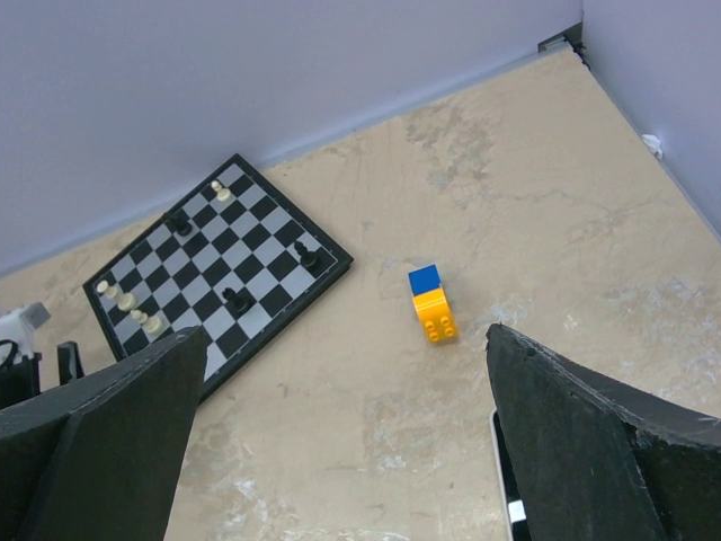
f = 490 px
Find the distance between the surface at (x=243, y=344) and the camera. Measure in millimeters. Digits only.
580

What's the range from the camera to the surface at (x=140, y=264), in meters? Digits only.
0.716

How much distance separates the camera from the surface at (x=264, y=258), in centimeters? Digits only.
64.0

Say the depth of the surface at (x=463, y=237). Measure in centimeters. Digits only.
58.4

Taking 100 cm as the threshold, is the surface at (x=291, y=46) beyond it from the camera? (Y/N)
N

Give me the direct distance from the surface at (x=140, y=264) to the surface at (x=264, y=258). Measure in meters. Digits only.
0.214

